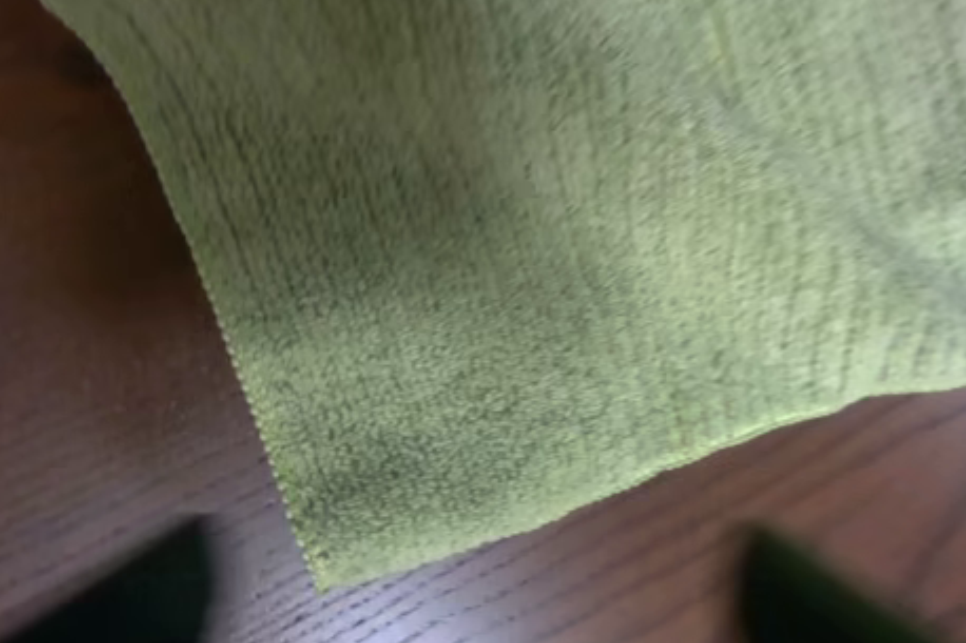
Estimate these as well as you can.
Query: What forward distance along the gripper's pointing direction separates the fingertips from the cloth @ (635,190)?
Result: 9.3cm
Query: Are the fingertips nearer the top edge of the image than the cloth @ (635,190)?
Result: No
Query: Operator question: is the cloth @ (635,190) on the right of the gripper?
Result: Yes
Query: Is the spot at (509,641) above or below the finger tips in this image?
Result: Below
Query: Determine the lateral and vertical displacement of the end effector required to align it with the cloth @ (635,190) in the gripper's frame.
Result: Right 4.2cm; up 2.4cm
